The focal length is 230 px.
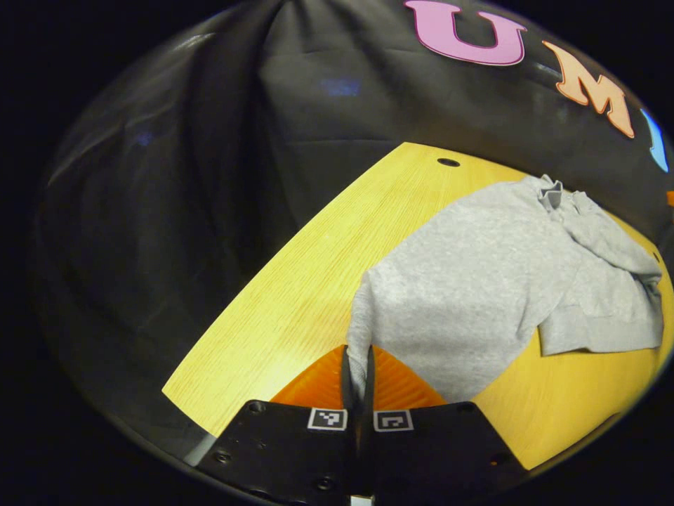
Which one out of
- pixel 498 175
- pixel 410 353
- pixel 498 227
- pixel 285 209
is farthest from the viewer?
pixel 285 209

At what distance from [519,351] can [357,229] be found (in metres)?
0.223

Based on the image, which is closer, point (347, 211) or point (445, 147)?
point (347, 211)

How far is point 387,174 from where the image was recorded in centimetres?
37.9

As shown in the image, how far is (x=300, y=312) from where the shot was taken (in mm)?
184

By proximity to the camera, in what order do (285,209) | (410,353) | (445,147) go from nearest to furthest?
(410,353) → (445,147) → (285,209)

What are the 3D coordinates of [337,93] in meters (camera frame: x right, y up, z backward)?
(-0.015, 0.467, -0.441)

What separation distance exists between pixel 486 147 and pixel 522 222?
382 millimetres

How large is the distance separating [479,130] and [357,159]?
0.350 meters

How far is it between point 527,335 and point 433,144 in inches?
22.76

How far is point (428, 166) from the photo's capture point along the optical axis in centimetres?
41.0

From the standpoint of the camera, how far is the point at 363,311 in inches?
5.99

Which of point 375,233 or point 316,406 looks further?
point 375,233

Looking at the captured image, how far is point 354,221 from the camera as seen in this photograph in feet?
0.909

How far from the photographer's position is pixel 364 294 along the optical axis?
0.166 meters

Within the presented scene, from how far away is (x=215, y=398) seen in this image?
12.0 cm

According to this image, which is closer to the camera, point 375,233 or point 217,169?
point 375,233

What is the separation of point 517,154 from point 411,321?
582 mm

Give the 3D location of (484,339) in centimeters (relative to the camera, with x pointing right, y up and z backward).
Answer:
(10.5, -7.2, -12.6)

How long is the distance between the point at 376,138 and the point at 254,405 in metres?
0.640

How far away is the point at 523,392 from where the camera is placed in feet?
0.314

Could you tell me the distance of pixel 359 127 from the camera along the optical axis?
510 millimetres

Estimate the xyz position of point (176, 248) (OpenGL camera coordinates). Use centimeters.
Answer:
(-31.5, 1.2, -35.7)
